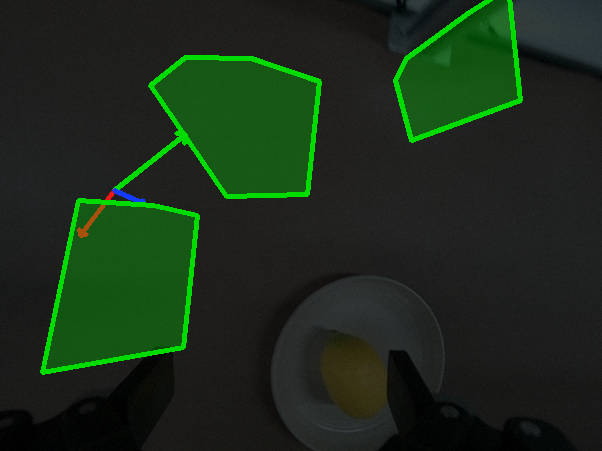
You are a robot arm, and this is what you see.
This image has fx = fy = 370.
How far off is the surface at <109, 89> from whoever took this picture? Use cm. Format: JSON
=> {"value_cm": 34.5}
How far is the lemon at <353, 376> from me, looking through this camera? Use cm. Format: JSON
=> {"value_cm": 34.1}
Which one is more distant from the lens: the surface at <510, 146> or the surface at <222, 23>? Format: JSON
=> {"value": "surface at <510, 146>"}
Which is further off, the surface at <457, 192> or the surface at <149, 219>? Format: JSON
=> {"value": "surface at <457, 192>"}
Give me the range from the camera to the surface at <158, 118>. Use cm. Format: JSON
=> {"value_cm": 35.6}
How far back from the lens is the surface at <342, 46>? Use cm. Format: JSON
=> {"value_cm": 40.1}
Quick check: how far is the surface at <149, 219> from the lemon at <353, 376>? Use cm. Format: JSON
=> {"value_cm": 24.7}
